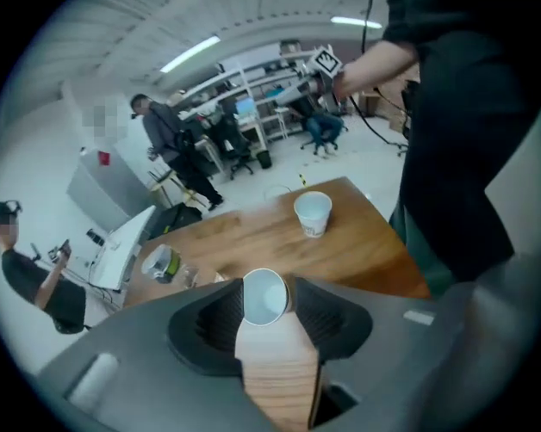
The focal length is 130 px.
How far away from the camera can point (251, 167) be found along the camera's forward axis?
230.8 cm

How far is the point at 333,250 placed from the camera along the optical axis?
0.868 ft

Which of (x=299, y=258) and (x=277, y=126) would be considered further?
(x=277, y=126)

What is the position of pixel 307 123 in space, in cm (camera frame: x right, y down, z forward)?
(52.8, -133.7, 159.1)

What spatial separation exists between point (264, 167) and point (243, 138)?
1.948 feet

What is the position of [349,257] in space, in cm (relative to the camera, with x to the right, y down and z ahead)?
(16.7, 8.9, 24.4)

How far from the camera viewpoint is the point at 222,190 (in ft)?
6.88

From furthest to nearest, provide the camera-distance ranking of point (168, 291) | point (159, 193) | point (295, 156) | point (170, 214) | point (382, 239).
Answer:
point (295, 156)
point (159, 193)
point (170, 214)
point (168, 291)
point (382, 239)

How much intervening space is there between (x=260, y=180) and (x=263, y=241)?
1.71m

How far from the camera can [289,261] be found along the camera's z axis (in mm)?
281

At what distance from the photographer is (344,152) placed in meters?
1.78

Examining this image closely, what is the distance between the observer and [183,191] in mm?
1712

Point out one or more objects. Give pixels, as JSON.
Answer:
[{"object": "upright white cup", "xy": [264, 299]}]

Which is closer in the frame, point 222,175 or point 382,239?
point 382,239

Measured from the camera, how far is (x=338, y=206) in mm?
329

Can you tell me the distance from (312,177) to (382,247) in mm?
1530

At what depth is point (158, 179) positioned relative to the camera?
1.39 m

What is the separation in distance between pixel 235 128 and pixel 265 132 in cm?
168.4
